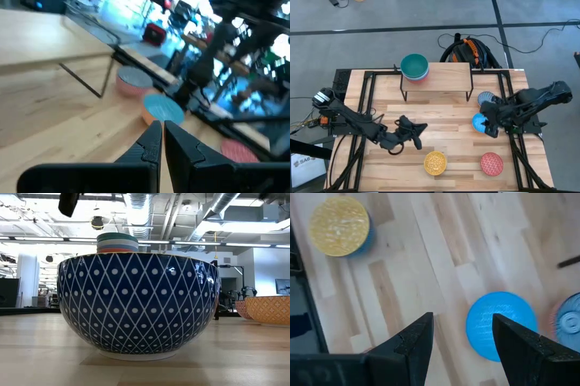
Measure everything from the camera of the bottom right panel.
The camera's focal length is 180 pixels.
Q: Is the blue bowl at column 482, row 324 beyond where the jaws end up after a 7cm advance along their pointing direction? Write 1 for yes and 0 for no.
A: 1
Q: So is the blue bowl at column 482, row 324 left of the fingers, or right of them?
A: Right
